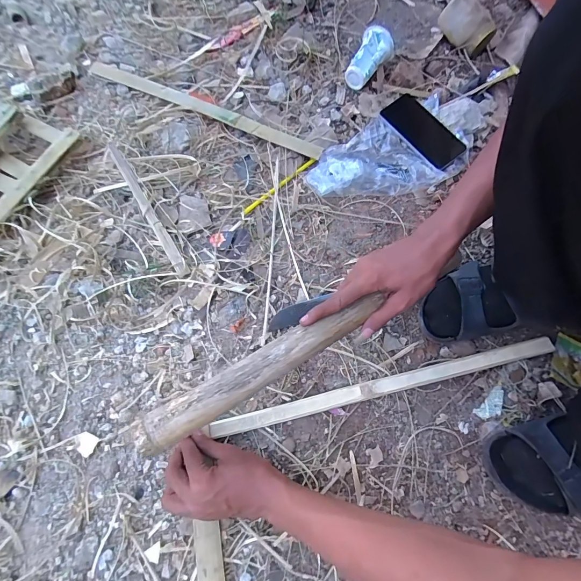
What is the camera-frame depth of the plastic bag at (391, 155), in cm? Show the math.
Edge pixels: (307, 185), (484, 120)
Physical size parallel to the image plane ≈ 34.5 cm
Size in the image = √((484 − 307)² + (185 − 120)²) = 189 px
Focal length ≈ 330 px
Depth = focal length × physical size ÷ size in the image = 330 × 34.5 ÷ 189 = 60.2 cm
